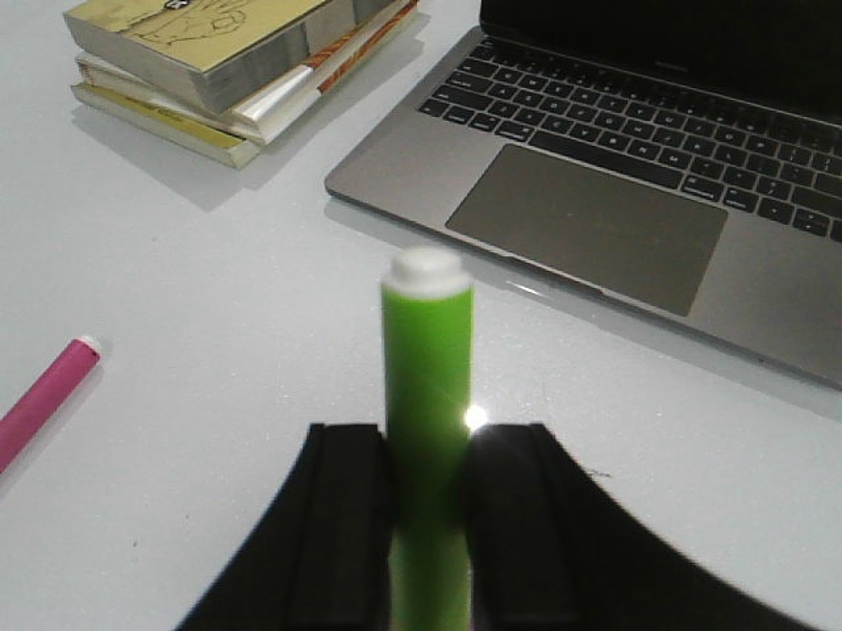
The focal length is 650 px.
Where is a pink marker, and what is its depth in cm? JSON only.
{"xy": [66, 373], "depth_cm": 30.6}
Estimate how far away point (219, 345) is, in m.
0.332
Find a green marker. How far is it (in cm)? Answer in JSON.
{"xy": [428, 292], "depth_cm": 9.6}
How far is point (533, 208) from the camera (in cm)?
37.3
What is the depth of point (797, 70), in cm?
41.3
